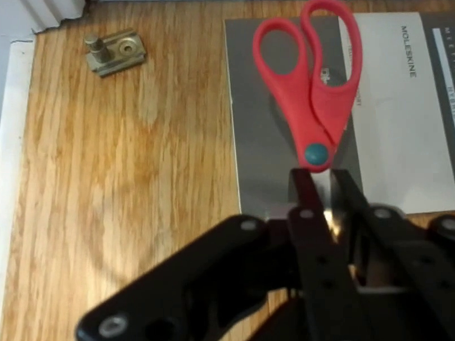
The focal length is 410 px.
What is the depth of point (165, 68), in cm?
25.5
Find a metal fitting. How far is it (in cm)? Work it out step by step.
Position in the image: (116, 52)
Endpoints: (87, 57), (144, 48)
Apparent size = sqrt((144 - 87)^2 + (57 - 48)^2) = 58 px
True size ≈ 3.5 cm
Depth = focal length * true size / apparent size = 410 * 3.5 / 58 = 24.7 cm
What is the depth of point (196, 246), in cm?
11.0
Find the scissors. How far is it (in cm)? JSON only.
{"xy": [291, 89], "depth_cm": 18.5}
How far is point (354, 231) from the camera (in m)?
0.14
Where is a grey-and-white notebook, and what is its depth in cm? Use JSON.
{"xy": [408, 155], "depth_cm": 24.6}
